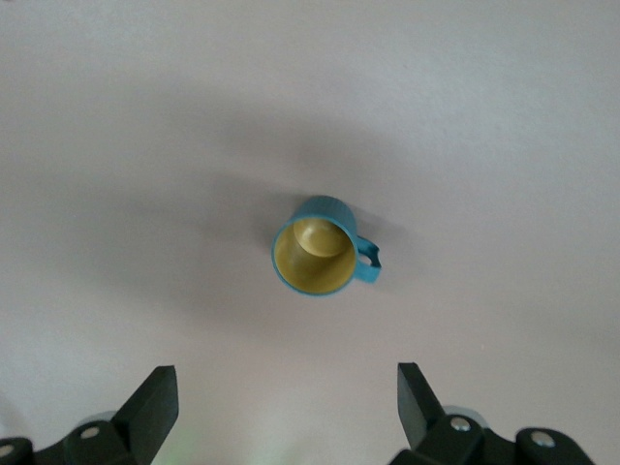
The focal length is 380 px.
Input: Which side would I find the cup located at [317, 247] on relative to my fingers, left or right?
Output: right
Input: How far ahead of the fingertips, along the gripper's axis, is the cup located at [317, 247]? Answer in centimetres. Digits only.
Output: 28.0
